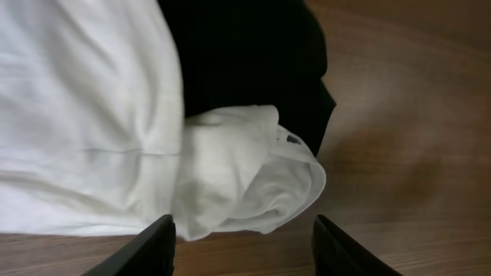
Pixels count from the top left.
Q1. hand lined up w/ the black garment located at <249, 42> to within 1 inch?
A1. no

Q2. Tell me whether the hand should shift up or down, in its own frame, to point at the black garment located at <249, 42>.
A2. Up.

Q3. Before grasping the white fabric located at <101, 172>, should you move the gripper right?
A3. no

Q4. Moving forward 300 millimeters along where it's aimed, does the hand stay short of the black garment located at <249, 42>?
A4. no

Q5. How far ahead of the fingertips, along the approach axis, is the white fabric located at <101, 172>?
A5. 2.3 inches forward.

